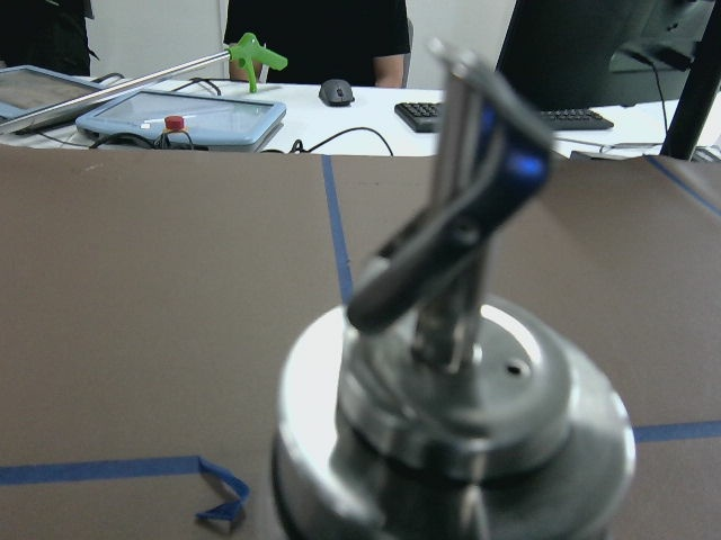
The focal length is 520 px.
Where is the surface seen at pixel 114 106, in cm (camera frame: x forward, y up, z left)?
(89.1, 27.8, 42.4)

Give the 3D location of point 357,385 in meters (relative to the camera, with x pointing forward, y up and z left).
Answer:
(0.152, -0.034, 0.001)

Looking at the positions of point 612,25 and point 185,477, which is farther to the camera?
point 612,25

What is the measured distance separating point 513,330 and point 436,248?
58 mm

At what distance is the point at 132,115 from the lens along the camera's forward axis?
0.861 metres

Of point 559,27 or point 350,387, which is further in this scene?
point 559,27

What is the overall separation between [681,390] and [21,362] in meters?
0.390

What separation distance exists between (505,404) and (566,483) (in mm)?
26

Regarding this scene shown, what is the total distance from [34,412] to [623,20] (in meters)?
0.733

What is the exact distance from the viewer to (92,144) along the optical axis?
2.605ft

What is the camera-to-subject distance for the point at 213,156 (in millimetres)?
567

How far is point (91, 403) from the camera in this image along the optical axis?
276 millimetres

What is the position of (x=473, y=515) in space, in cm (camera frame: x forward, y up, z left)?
(13.4, -6.4, -2.9)

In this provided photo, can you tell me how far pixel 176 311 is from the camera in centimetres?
34.4

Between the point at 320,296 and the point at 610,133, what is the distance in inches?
35.58

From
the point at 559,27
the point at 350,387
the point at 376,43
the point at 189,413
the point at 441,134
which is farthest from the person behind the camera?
the point at 376,43

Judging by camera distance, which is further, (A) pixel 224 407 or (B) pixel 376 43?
(B) pixel 376 43

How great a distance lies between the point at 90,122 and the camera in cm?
81.9

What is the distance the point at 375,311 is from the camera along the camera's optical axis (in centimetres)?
14.2

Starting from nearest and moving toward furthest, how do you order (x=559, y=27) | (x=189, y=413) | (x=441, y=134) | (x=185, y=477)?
(x=441, y=134) < (x=185, y=477) < (x=189, y=413) < (x=559, y=27)

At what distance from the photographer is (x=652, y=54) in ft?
2.318

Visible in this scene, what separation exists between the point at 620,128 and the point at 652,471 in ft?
3.216

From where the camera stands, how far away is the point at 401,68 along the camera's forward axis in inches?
56.72
